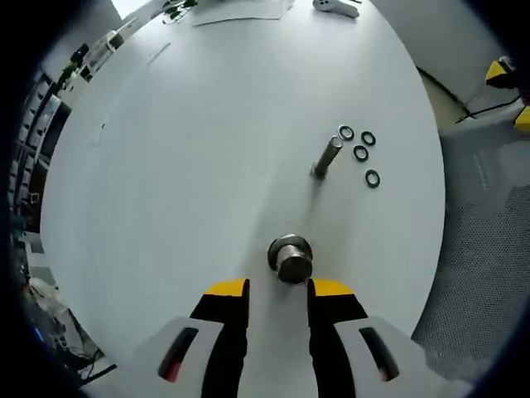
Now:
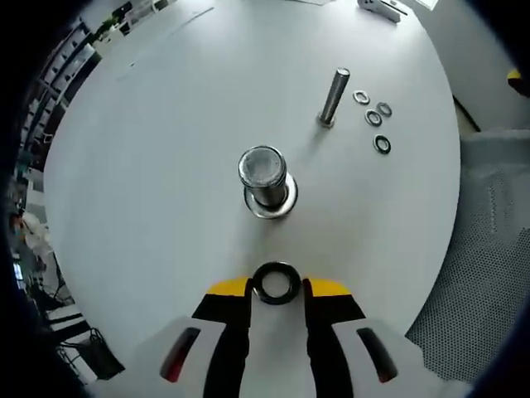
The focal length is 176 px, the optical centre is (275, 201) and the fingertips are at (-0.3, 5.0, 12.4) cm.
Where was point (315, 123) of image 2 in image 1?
[309, 177]
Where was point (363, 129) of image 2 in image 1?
[353, 167]
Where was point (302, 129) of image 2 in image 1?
[298, 189]
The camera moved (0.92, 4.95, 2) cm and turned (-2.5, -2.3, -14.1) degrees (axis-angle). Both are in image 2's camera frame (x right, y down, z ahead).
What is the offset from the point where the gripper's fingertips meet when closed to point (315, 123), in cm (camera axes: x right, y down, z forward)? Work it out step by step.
Match in image 1: (309, 177)
Lens distortion: too large to triangulate
Depth by eye ~ 14.2 cm
Right of the camera ~ 3.5 cm
Down from the camera ~ -6.9 cm
From the fingertips = (right, down, depth) - fingertips = (3.5, -6.9, 14.2) - (-0.3, 5.0, 12.4) = (3.8, -11.9, 1.8) cm
Is that point where the fingertips would close? no
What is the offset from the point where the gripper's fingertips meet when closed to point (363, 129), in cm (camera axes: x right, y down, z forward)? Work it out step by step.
Match in image 1: (353, 167)
Lens distortion: too large to triangulate
Depth by eye ~ 14.1 cm
Right of the camera ~ 8.4 cm
Down from the camera ~ -6.8 cm
From the fingertips = (right, down, depth) - fingertips = (8.4, -6.8, 14.1) - (-0.3, 5.0, 12.4) = (8.7, -11.8, 1.7) cm
Is that point where the fingertips would close? no
